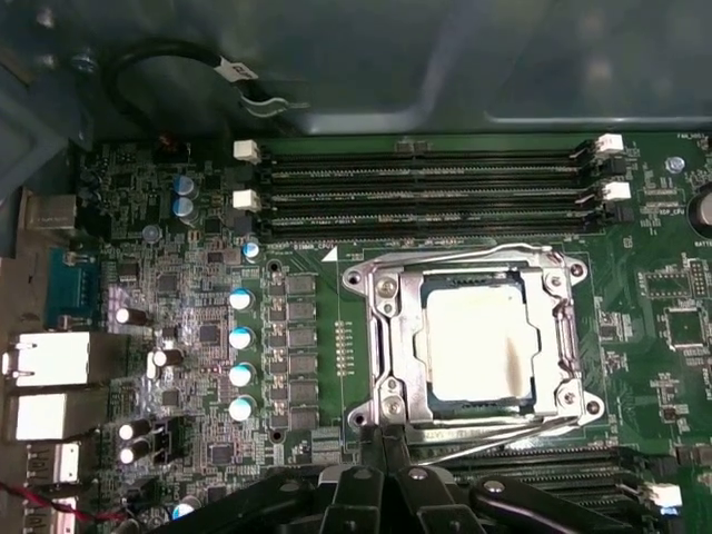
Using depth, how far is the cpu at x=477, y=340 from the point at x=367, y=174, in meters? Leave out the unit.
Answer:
0.083
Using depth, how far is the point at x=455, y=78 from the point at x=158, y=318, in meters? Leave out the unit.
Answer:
0.148
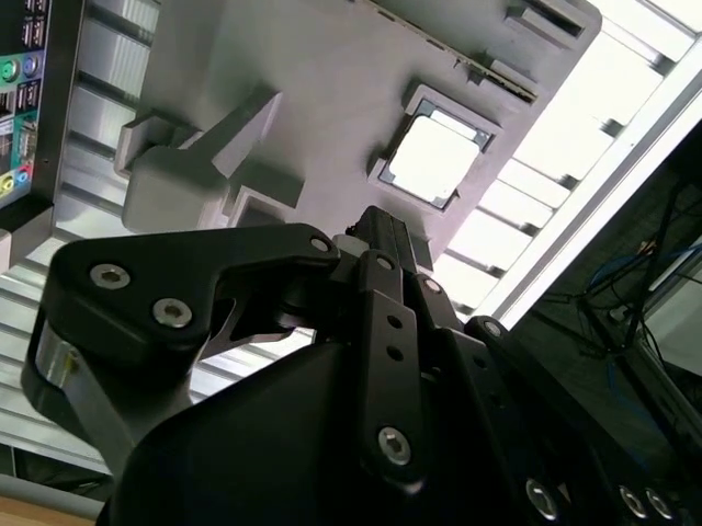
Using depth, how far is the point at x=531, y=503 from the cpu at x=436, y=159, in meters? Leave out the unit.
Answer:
0.216
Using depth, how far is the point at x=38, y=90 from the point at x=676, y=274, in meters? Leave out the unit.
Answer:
1.347
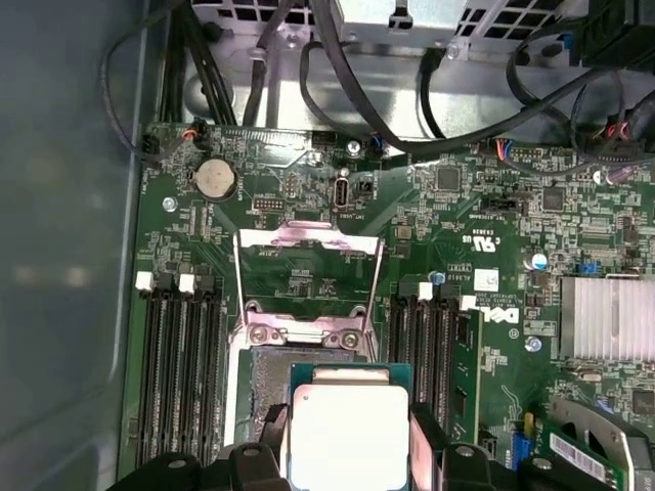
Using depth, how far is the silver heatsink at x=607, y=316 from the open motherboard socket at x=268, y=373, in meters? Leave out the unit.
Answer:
0.175
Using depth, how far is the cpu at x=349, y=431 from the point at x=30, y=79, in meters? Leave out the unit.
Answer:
0.163
